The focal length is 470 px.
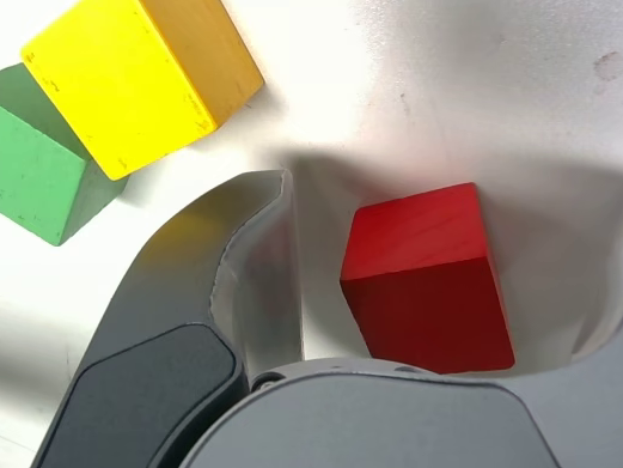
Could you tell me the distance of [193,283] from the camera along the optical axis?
0.277ft

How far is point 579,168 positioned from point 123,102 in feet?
0.427

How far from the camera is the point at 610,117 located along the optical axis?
0.431 ft

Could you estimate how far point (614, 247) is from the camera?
15.3 cm

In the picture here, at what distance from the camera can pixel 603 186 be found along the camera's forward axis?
142mm

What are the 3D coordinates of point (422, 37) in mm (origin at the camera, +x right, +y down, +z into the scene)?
(31, -54, 129)

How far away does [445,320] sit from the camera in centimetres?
13.1

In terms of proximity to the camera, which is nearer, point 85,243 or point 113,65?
point 113,65

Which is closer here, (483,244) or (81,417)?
(81,417)

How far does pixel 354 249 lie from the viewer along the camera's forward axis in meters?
0.142

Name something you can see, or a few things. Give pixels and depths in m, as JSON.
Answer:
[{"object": "red cube", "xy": [428, 279], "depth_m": 0.125}, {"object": "yellow cube", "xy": [140, 56], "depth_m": 0.108}]

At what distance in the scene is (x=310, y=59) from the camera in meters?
0.139

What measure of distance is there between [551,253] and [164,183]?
0.139 metres

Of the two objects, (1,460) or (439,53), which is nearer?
(439,53)

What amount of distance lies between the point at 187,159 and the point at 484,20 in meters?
0.105

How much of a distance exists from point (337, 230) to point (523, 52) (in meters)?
0.081

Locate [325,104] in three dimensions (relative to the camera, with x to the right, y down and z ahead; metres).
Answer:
(0.004, -0.041, 0.145)

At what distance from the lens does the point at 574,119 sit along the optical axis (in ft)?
0.438
